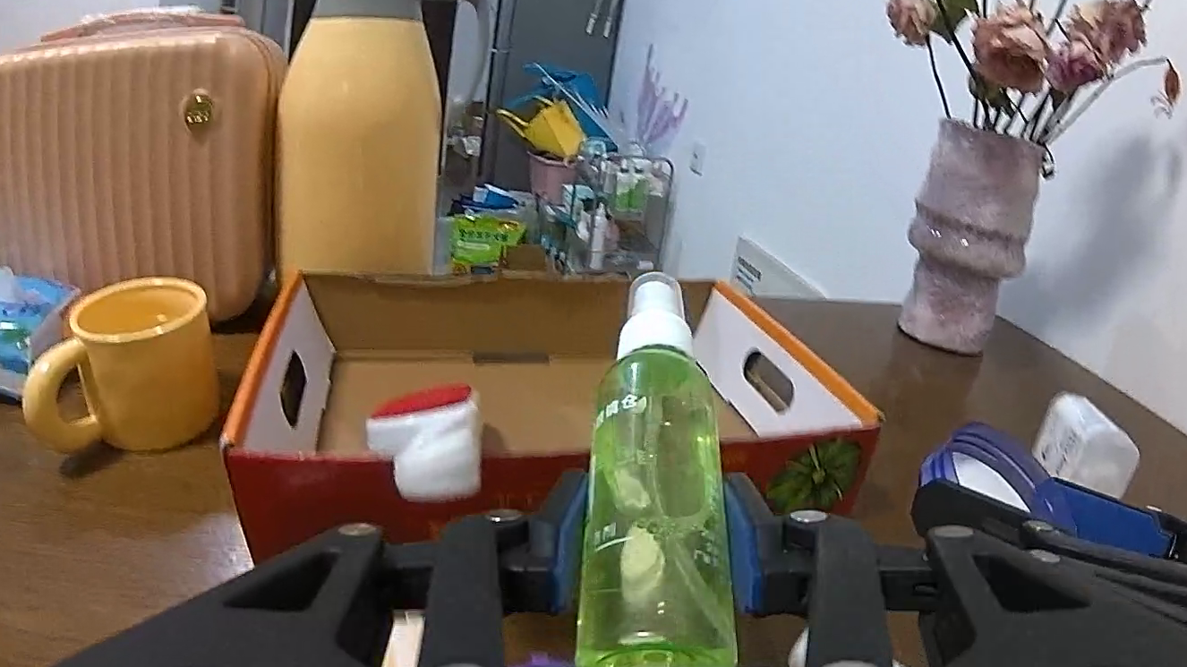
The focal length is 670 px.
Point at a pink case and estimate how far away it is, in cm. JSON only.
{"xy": [115, 156], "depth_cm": 37.2}
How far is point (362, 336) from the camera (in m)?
0.457
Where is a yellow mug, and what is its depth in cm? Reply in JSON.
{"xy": [138, 362], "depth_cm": 29.2}
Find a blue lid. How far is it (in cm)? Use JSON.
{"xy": [991, 457], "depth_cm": 21.8}
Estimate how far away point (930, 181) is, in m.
0.664
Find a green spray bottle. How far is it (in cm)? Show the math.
Pixel: (657, 487)
Endpoints: (589, 472), (721, 472)
Span in pixels = 721 - 589 = 132 px
Actual span ≈ 2.8 cm
Distance from the camera = focal length × actual span / span in pixels = 670 × 2.8 / 132 = 14.2 cm
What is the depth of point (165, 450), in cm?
31.9
